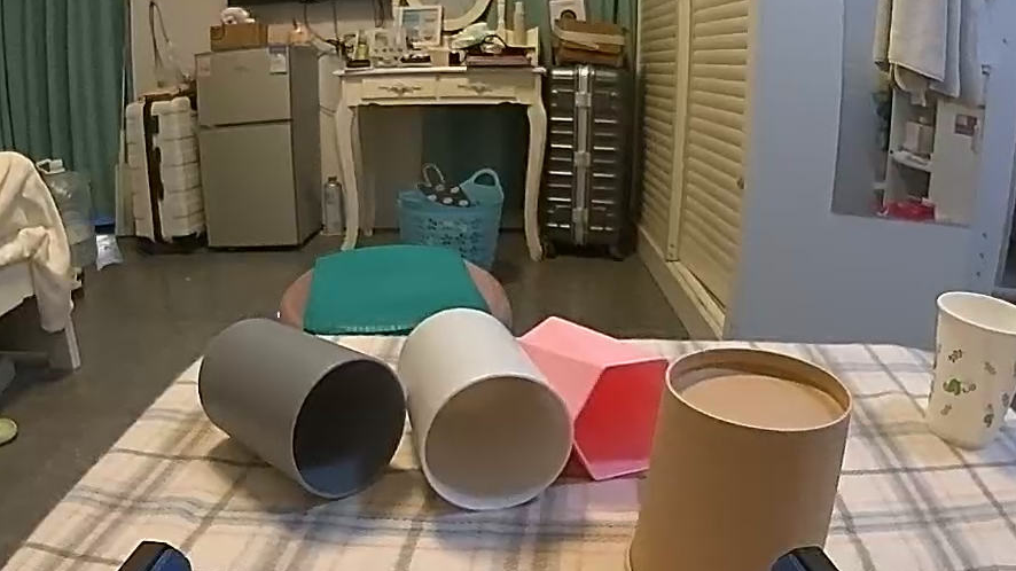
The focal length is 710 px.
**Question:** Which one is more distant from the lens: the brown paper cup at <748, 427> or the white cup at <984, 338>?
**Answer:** The white cup.

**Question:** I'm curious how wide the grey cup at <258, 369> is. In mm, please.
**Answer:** Roughly 63 millimetres.

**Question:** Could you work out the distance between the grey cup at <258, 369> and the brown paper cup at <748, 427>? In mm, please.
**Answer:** Roughly 226 millimetres.

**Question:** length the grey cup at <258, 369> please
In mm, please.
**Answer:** Roughly 113 millimetres.

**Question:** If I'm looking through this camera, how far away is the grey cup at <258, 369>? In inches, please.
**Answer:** Roughly 13.1 inches.

